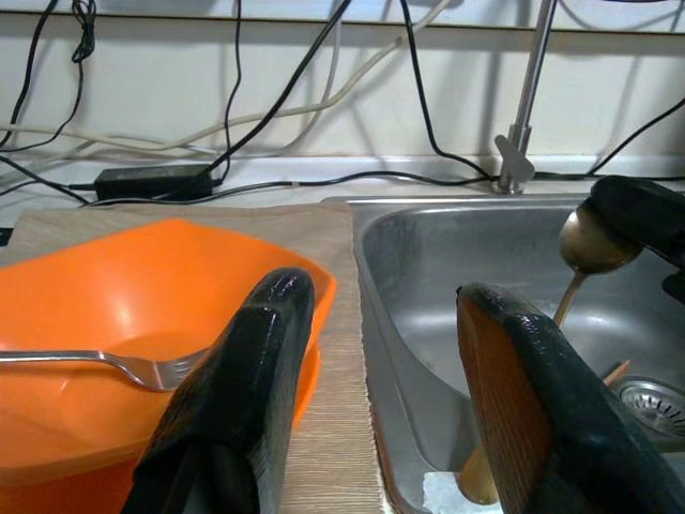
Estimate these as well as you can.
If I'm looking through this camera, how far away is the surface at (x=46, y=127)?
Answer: 526mm
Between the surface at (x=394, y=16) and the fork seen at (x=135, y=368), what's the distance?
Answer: 472mm
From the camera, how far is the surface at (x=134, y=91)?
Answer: 533mm
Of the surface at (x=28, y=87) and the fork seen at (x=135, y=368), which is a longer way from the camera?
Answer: the surface at (x=28, y=87)
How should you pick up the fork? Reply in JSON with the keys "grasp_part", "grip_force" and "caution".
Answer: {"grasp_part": "handle", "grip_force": "gentle but firm", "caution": "lift it slowly so the tines do not catch or tip the dish"}
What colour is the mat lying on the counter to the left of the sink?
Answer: The mat is tan.
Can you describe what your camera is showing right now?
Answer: I see a counter with an orange, bowl-like dish on a tan mat, with a metal fork resting in it. To the right is a stainless steel sink with a gold-toned spoon upright in it, near a black object at the edge of the view. Several cables and a black power adapter lie along the wall behind, and my two dark gripper fingers are in the foreground.
